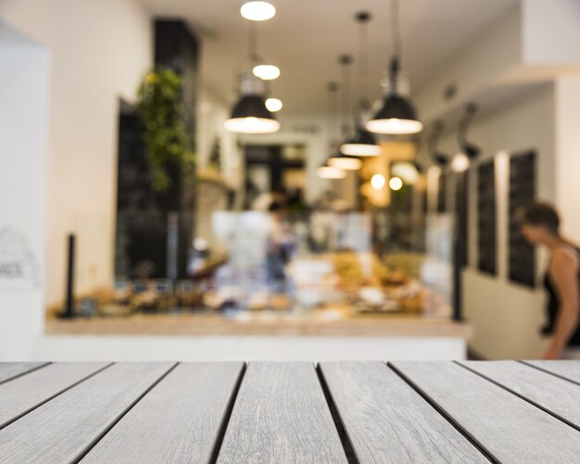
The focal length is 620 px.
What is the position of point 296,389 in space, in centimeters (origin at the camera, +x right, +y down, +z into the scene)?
(1, 27, 105)

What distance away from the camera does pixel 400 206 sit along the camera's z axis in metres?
9.55

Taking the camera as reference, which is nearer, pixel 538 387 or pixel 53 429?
pixel 53 429

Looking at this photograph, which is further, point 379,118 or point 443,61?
point 443,61

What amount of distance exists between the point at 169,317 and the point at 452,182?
183 inches

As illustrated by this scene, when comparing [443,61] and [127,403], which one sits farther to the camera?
[443,61]

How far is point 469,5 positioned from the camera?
428cm

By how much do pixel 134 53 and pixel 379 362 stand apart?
3.59 metres

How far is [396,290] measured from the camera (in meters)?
3.75

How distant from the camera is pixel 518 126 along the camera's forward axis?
523 cm

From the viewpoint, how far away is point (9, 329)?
305 cm

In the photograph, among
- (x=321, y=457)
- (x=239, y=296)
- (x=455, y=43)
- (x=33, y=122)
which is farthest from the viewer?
(x=455, y=43)

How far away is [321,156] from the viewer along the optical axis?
33.2ft

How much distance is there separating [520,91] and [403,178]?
4252 millimetres

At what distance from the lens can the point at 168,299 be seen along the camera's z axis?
3.45 metres

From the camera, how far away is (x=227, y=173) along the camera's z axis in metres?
7.99

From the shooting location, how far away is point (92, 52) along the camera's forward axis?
11.8 feet

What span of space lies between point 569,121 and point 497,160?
4.72ft

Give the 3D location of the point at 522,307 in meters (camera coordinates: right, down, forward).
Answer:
(1.89, 0.62, 5.09)

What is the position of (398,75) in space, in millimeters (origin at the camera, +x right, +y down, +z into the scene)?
(572, -823, 3285)

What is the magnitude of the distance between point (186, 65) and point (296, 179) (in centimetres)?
887

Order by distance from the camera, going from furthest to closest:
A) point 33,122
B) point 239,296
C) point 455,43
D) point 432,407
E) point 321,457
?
point 455,43 → point 239,296 → point 33,122 → point 432,407 → point 321,457

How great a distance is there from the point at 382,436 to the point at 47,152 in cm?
265
